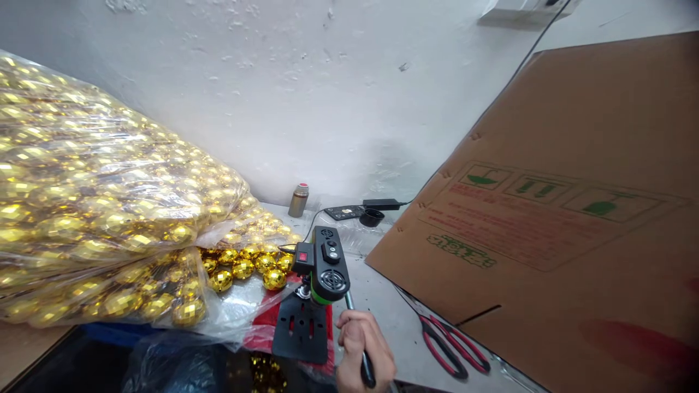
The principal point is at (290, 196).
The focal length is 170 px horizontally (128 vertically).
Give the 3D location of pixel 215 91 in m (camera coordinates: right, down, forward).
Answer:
(-0.276, -0.510, 0.625)

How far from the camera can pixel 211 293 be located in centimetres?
35.5

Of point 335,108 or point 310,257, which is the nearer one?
point 310,257

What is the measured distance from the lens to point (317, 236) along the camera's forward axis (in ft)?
1.065

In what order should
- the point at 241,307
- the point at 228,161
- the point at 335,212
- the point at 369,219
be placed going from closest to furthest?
the point at 241,307 → the point at 369,219 → the point at 335,212 → the point at 228,161

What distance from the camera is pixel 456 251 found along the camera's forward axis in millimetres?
368

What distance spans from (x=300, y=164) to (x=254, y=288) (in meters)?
0.591

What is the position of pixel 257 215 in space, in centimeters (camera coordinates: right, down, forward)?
(-11.8, 8.6, 59.5)

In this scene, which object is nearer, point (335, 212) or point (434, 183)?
point (434, 183)

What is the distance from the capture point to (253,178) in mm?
827

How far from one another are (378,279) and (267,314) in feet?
1.081

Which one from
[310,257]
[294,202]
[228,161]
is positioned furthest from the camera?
[228,161]

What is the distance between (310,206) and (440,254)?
50.2cm

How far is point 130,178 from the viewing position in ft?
1.170

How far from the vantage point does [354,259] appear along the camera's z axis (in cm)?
55.8

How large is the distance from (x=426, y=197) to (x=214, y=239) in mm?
487

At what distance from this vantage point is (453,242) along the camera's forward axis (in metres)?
0.367

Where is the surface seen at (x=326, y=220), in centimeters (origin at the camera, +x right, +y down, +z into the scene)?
(11.3, 10.3, 55.4)

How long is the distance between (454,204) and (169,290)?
607 mm

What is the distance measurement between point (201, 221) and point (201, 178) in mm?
191

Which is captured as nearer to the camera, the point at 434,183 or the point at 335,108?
the point at 434,183

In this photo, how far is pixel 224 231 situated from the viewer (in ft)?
1.287

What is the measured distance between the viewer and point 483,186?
12.39 inches
